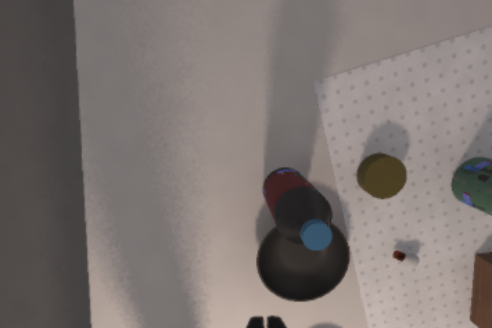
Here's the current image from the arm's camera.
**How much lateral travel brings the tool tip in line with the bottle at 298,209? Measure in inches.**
2.6 in right to line up with the bottle at 298,209.

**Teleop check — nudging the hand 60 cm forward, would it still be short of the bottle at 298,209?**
No.

